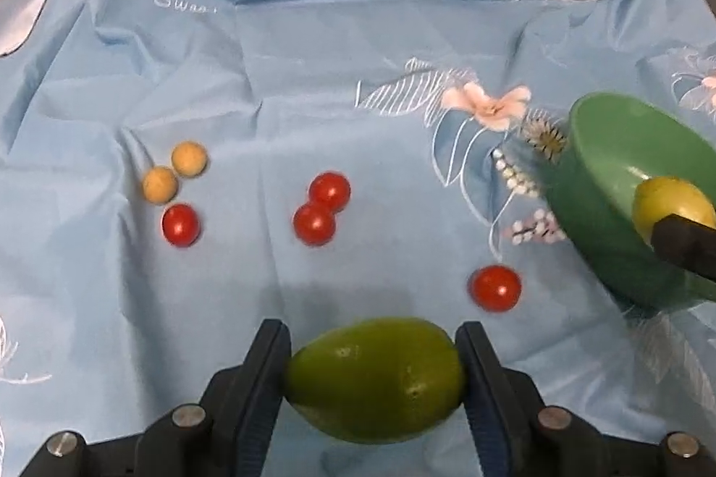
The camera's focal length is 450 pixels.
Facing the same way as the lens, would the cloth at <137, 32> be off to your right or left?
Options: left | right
left
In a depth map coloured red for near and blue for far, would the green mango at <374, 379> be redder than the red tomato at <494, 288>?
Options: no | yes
yes
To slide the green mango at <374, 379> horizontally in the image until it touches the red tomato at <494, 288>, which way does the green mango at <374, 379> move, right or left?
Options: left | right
right
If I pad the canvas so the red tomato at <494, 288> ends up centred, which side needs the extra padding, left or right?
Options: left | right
right
